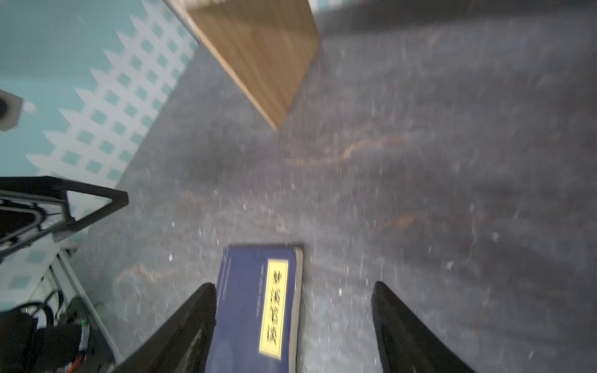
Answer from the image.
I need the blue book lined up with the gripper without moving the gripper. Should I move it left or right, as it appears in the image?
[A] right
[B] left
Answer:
A
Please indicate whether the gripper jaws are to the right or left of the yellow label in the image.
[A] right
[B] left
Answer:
A
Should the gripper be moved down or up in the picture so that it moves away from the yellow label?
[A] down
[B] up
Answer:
B
